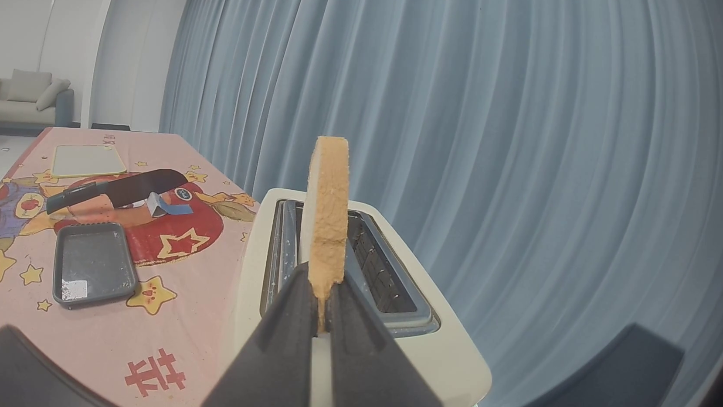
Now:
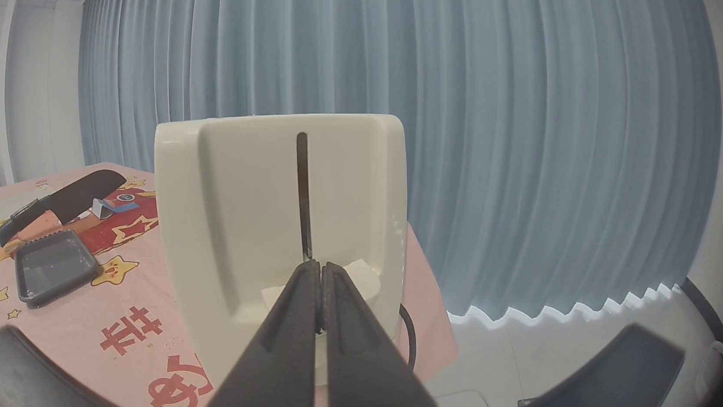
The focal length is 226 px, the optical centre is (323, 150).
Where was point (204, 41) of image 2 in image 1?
[300, 45]
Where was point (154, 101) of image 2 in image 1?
[238, 87]
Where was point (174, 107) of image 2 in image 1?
[256, 99]
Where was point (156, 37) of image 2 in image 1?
[255, 26]
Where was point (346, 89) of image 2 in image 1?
[431, 140]
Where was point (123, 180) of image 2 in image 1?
[185, 178]
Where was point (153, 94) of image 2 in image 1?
[239, 79]
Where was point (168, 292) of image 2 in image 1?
[198, 345]
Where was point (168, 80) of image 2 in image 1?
[256, 72]
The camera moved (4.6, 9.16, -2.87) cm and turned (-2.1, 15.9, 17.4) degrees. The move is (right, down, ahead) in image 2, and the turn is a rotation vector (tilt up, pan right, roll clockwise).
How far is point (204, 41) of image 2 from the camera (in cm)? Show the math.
In image 1: (300, 45)
Lens distortion: too large to triangulate
Estimated depth ≈ 105.1 cm
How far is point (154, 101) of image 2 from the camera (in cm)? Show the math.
In image 1: (238, 87)
Lens distortion: too large to triangulate
Estimated depth ≈ 132.5 cm
